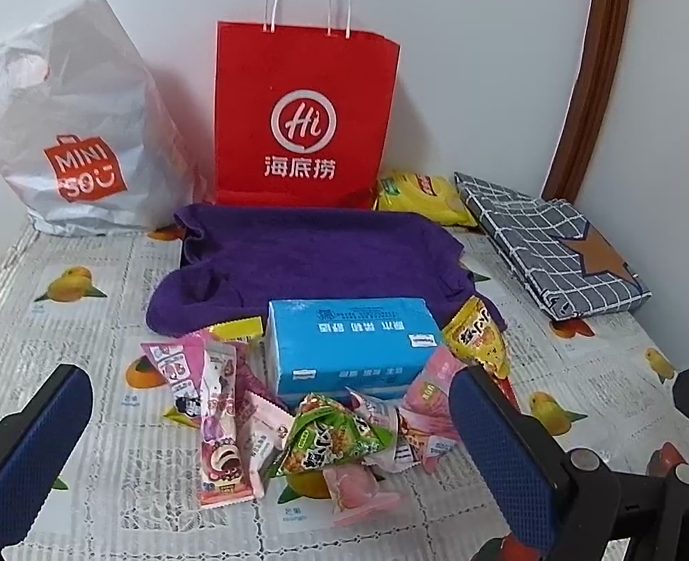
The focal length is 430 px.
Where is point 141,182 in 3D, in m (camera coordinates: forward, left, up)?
(0.470, 0.246, 0.118)

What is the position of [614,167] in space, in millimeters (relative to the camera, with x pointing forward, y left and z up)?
(683, -529, 197)

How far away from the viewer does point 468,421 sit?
0.337 feet

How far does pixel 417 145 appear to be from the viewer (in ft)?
2.313

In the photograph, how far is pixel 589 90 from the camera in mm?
668

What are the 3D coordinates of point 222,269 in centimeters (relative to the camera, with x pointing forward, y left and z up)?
(49.0, 14.3, 1.2)

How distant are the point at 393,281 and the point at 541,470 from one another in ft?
1.508

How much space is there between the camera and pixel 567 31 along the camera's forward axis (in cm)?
62.2

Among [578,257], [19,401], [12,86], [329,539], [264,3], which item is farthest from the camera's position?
[578,257]

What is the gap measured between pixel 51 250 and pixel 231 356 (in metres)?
0.337

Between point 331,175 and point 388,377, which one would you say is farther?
point 331,175

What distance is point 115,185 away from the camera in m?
0.458

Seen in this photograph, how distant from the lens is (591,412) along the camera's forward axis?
403mm

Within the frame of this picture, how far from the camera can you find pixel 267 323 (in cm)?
38.9

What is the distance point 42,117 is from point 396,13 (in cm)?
50.7

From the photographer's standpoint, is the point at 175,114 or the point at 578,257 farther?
the point at 578,257

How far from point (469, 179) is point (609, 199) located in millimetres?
295

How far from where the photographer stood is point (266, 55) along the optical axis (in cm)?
45.1

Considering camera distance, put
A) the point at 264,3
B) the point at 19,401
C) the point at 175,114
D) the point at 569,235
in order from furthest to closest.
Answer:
the point at 569,235 → the point at 175,114 → the point at 264,3 → the point at 19,401

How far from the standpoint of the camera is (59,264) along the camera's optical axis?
44.3 cm

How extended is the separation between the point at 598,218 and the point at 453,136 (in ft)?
1.125

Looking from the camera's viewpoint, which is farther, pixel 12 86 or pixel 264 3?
pixel 264 3

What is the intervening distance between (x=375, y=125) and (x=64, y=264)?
0.438 m
